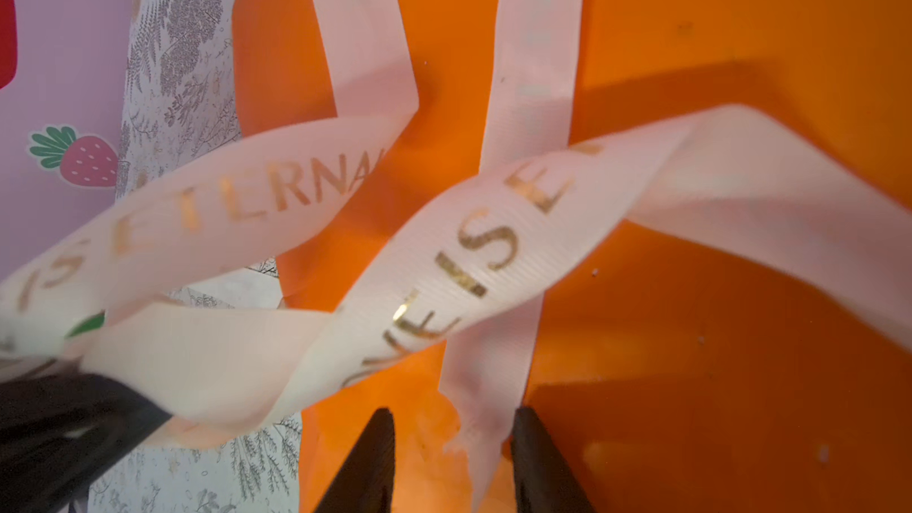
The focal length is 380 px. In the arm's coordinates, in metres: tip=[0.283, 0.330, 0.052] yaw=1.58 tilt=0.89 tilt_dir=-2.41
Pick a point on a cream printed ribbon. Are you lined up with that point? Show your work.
Cream printed ribbon: at (511, 233)
Where the gripper would land if it went straight down: (468, 420)
Error right in the picture ≈ 0.036 m
Error up in the picture ≈ 0.042 m
Picture right, in the arm's axes = (cos(yaw), sin(yaw)) = (cos(1.58), sin(1.58)) = (-0.009, 1.000)
Picture up, in the arm's axes = (-sin(yaw), cos(yaw)) = (-1.000, -0.009)
Move = error right × picture right + error up × picture up = 0.036 × (-0.009, 1.000) + 0.042 × (-1.000, -0.009) = (-0.042, 0.036) m
Goal = tip + move = (0.283, 0.330) + (-0.042, 0.036) = (0.241, 0.366) m
Length of the move = √((-0.042)² + 0.036²) = 0.055 m
Lined up (within 0.02 m)? 0.055 ≥ 0.02, so no
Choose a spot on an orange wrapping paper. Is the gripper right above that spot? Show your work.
Orange wrapping paper: at (811, 3)
Where the gripper would land if it went straight down: (468, 420)
Error right in the picture ≈ 0.074 m
Error up in the picture ≈ 0.074 m
Picture right, in the arm's axes = (cos(yaw), sin(yaw)) = (cos(1.58), sin(1.58)) = (-0.009, 1.000)
Picture up, in the arm's axes = (-sin(yaw), cos(yaw)) = (-1.000, -0.009)
Move = error right × picture right + error up × picture up = 0.074 × (-0.009, 1.000) + 0.074 × (-1.000, -0.009) = (-0.075, 0.073) m
Goal = tip + move = (0.283, 0.330) + (-0.075, 0.073) = (0.208, 0.403) m
Length of the move = √((-0.075)² + 0.073²) = 0.105 m
Lined up (within 0.02 m)? 0.105 ≥ 0.02, so no
